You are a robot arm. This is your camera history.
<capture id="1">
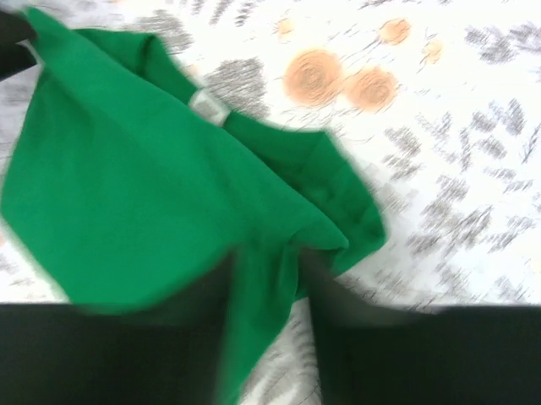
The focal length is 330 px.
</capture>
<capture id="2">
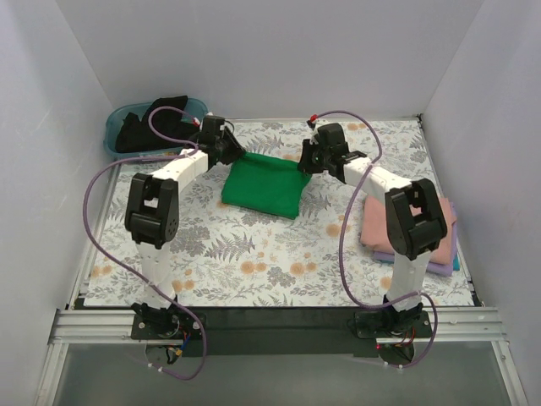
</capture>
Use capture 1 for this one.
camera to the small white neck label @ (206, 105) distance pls about 9.8 inches
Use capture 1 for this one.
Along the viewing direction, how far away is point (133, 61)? about 10.1 inches
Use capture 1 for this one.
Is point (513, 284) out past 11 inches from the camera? no
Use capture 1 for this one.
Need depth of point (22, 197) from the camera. about 10.3 inches
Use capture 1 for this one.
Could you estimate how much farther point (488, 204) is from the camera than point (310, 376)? about 4.5 inches
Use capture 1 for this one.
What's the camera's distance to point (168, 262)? about 9.3 inches
